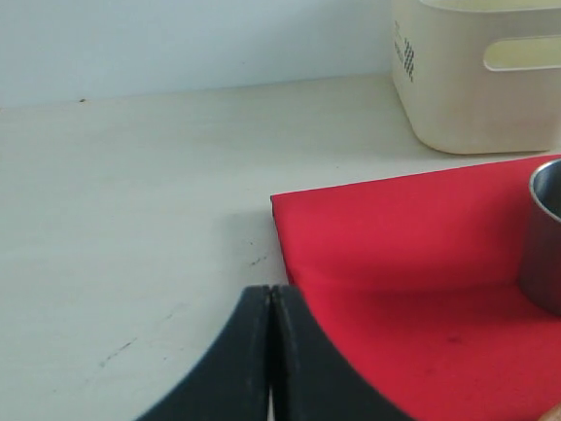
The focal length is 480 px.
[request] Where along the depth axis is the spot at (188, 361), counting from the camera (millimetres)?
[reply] roughly 316 mm
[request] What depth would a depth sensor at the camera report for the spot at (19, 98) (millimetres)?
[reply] roughly 660 mm
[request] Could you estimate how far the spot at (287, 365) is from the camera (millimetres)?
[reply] roughly 82 mm
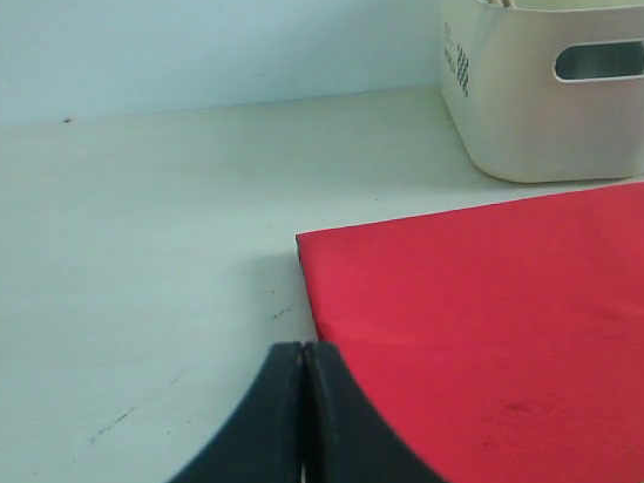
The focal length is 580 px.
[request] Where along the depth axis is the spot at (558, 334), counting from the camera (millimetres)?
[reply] roughly 335 mm
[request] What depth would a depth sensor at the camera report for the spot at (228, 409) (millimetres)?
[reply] roughly 319 mm
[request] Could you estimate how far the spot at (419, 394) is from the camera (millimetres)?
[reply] roughly 308 mm
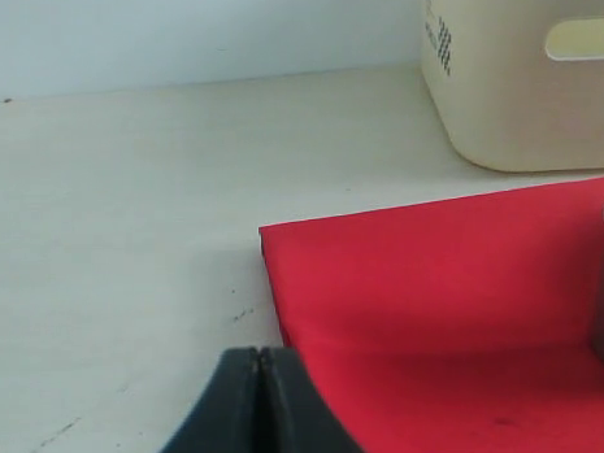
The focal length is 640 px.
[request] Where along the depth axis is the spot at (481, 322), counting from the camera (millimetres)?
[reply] roughly 353 mm
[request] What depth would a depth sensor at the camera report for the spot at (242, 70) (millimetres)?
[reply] roughly 664 mm
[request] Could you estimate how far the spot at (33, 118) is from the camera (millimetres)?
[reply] roughly 622 mm
